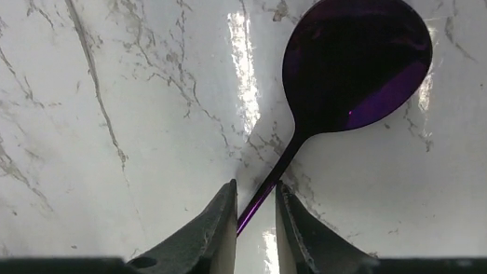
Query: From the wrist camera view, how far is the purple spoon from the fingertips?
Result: 0.069 meters
